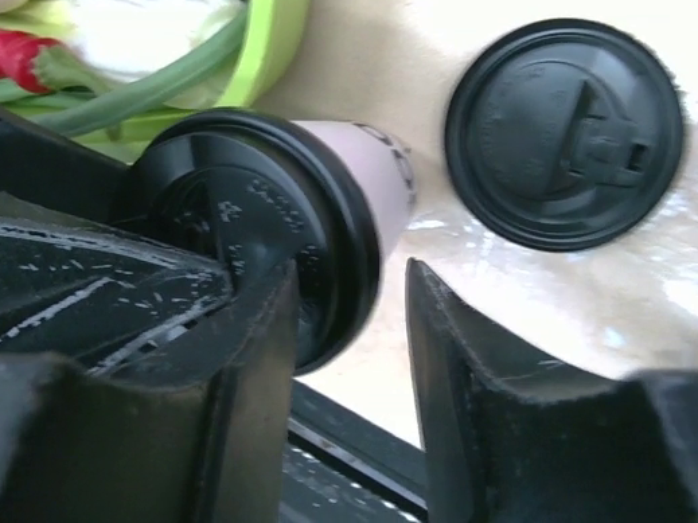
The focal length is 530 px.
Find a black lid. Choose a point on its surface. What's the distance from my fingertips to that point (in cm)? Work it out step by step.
Where the fingertips would meet: pixel (352, 272), depth ≈ 14.9 cm
Black lid: pixel (566, 125), depth ≈ 21.8 cm
Ahead = object depth - fingertip depth = 21.8 - 14.9 = 6.9 cm
Right of the fingertips ≈ 8.8 cm
Down from the fingertips ≈ -5.2 cm
Distance = √(ahead² + right² + down²) = √(6.9² + 8.8² + (-5.2)²) = 12.3 cm
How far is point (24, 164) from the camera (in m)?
0.167
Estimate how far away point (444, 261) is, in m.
0.258
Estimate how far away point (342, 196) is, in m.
0.143
